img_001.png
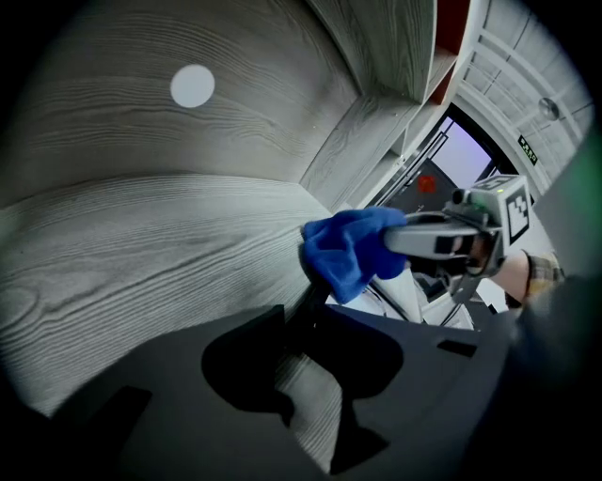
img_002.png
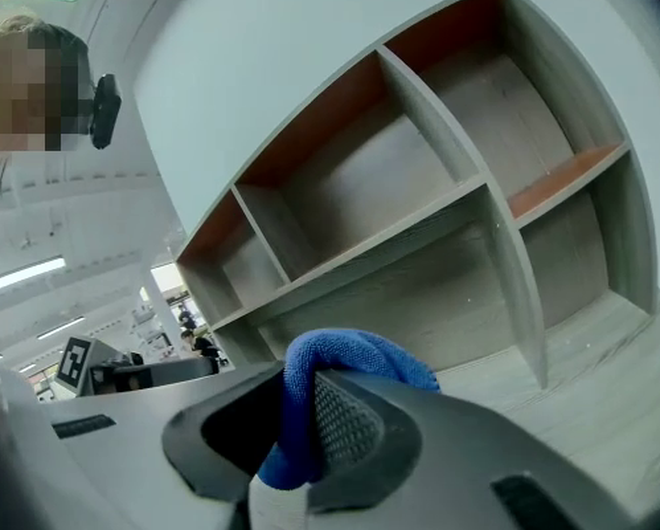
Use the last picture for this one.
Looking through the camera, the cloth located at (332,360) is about 9.7 cm away.
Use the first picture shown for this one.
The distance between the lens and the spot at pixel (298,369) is 8.4 cm.
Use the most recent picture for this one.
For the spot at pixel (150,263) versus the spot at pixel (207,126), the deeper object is the spot at pixel (150,263).
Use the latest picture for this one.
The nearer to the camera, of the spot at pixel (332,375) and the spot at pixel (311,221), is the spot at pixel (332,375).
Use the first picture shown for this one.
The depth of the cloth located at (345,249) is 15.5 cm.
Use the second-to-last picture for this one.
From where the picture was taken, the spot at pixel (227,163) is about 19.6 cm away.
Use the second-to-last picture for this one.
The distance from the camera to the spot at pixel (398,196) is 258.6 cm.
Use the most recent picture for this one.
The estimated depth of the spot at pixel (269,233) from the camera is 33.2 cm.
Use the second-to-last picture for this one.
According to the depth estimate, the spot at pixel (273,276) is 13.0 cm from the camera.
